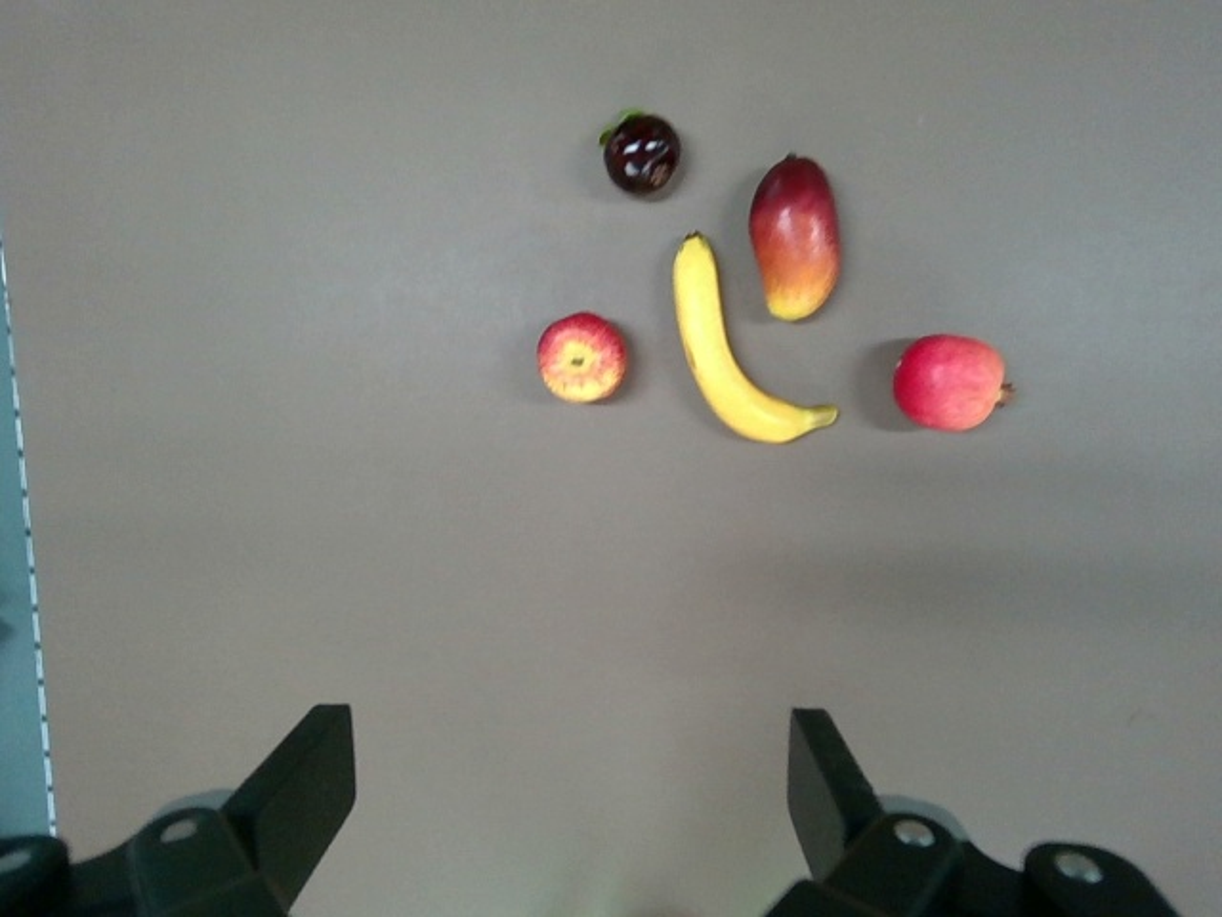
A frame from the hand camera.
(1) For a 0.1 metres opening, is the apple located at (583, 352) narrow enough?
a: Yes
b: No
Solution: a
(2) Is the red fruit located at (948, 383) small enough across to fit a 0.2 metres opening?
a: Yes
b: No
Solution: a
